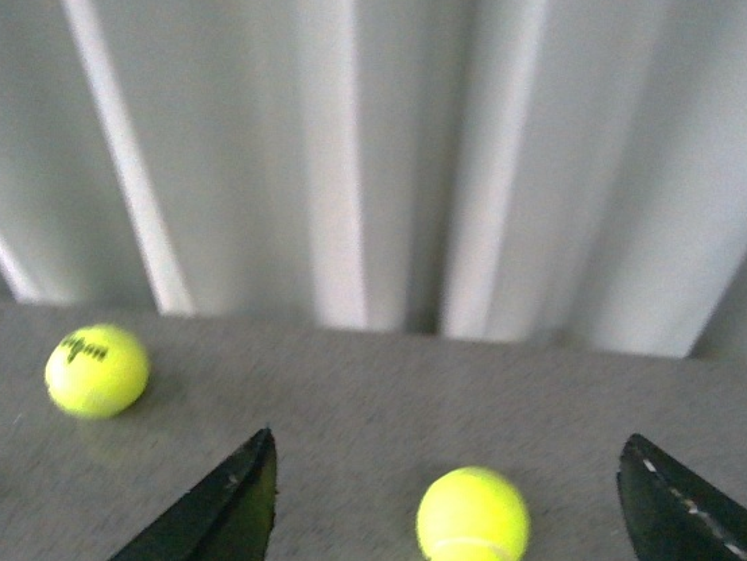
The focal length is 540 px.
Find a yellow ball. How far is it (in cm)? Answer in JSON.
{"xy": [475, 526], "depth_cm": 30.0}
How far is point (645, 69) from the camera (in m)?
0.372
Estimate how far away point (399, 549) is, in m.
0.350
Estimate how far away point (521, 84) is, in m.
0.342
